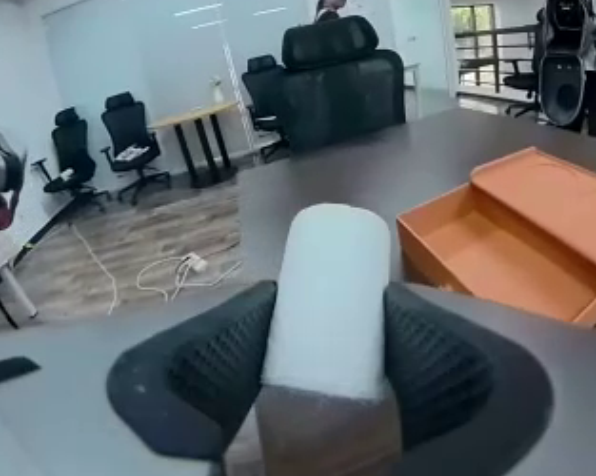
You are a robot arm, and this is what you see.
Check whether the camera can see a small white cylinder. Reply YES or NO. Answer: YES
